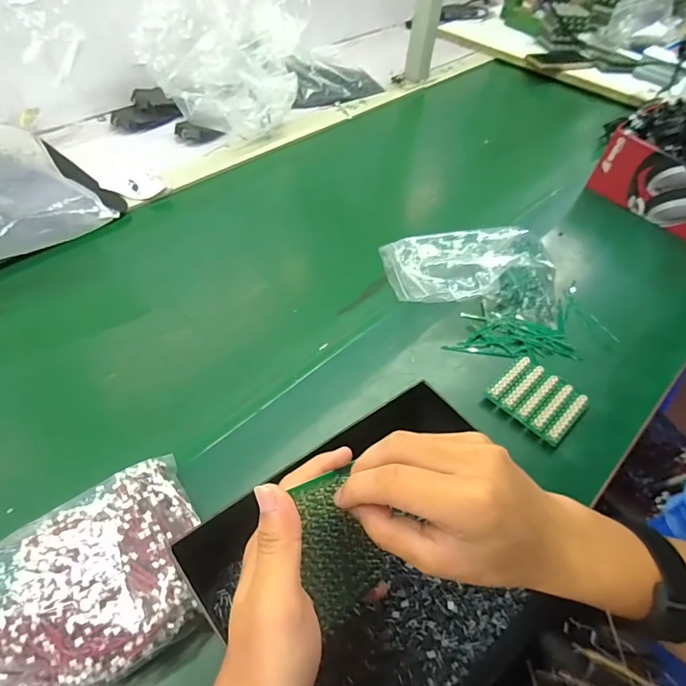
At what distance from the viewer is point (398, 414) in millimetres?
343

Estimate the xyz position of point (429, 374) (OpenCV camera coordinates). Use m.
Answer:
(0.097, 0.041, 0.499)

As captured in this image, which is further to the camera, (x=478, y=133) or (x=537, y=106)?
(x=478, y=133)

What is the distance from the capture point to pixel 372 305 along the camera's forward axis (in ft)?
1.886

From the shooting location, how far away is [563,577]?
208 millimetres

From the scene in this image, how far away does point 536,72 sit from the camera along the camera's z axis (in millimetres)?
1179

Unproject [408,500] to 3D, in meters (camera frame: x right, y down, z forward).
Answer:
(0.031, 0.074, 0.197)

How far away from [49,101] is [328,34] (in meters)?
0.659

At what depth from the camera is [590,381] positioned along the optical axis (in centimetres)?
51.7

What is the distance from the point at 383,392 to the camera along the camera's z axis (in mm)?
468

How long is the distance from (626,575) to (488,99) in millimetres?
1359

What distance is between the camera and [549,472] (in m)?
0.442

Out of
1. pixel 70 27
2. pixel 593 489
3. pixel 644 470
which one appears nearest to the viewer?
pixel 593 489

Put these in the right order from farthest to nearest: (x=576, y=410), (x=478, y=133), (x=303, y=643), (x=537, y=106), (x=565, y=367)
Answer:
1. (x=478, y=133)
2. (x=537, y=106)
3. (x=565, y=367)
4. (x=576, y=410)
5. (x=303, y=643)

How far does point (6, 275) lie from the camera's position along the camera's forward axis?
0.553m

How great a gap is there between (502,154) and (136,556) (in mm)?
1401

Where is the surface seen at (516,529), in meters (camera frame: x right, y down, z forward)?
(0.080, 0.087, 0.193)

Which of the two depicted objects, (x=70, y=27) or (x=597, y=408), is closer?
(x=597, y=408)

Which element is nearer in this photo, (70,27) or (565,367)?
(565,367)

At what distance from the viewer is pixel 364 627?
0.890 feet

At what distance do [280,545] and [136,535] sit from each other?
172mm

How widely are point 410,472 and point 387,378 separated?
283mm

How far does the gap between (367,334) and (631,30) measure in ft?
3.577
